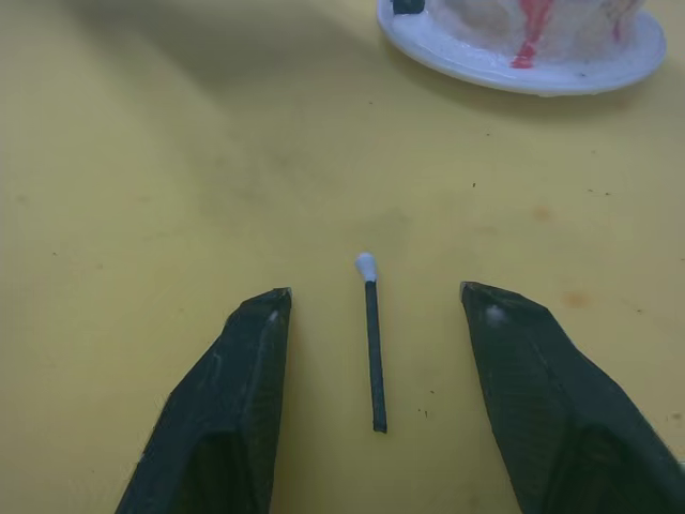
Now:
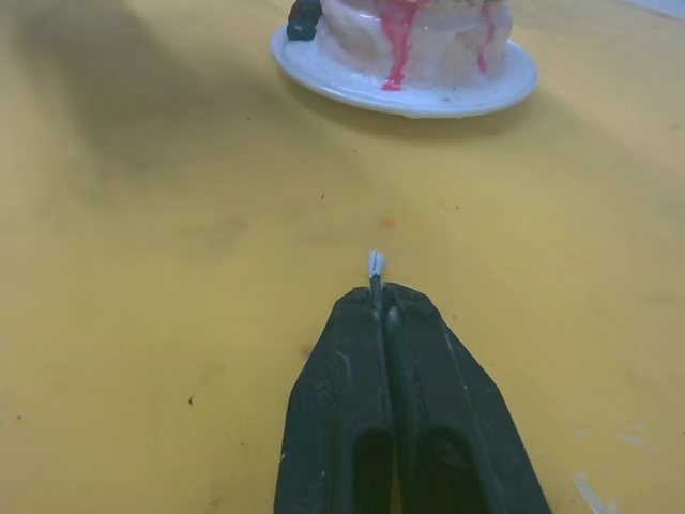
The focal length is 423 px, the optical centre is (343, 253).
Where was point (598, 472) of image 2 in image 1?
out of view
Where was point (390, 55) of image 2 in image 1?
[522, 29]
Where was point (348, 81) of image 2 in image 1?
[472, 59]
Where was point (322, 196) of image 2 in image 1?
[469, 185]
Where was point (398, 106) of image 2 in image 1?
[533, 85]
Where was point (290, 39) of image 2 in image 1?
[397, 12]
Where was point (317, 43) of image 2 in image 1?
[428, 16]
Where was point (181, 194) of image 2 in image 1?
[331, 189]
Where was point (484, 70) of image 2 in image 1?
[618, 39]
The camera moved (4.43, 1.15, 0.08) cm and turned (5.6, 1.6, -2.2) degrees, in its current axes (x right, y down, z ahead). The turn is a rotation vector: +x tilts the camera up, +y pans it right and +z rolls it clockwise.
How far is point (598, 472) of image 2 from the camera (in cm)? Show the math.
Same point in image 1: out of view, so can't triangulate
Depth by eye ≈ 8.6 cm
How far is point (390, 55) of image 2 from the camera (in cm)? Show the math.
Same point in image 1: (522, 29)
Lens distortion: small
With the camera's turn undone = (522, 29) rotated by (-5.6, -1.6, 2.2) degrees = (508, 88)
Shift in x = 508 - 390 = 118 px
Pixels from centre = 508 - 343 = 165 px
Depth = (focal length · move right - pixels from centre · move ahead) / shift = (423 · 4.43 - 165 · 0.08) / 118 = (1873.89 - 13.2) / 118 = 1860.69 / 118 = 15.8 cm
